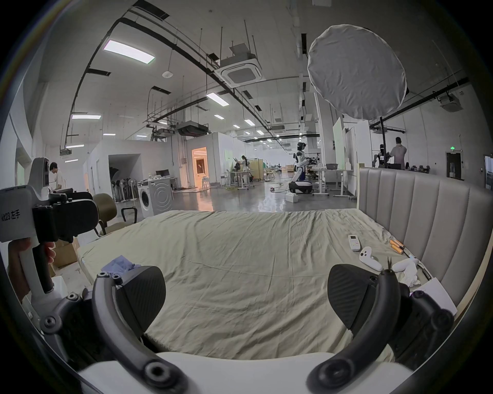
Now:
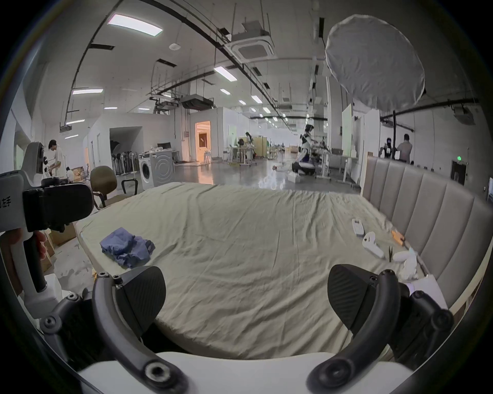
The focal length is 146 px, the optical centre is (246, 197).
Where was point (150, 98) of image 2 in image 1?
[147, 125]
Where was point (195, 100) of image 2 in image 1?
[191, 126]
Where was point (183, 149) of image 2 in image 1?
[181, 176]
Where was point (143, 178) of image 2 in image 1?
[143, 205]
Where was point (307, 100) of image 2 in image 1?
[298, 118]
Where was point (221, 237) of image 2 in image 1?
[217, 264]
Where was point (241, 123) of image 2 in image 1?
[236, 147]
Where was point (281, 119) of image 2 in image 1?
[275, 139]
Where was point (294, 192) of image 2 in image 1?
[290, 214]
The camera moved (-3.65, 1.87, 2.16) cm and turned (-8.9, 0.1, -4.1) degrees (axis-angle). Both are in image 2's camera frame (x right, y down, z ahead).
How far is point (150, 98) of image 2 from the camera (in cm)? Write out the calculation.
In image 1: (147, 125)
Lens distortion: too large to triangulate
Depth ~ 500.0 cm
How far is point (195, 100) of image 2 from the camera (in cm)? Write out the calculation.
In image 1: (191, 126)
Lens distortion: too large to triangulate
Depth ~ 575.4 cm
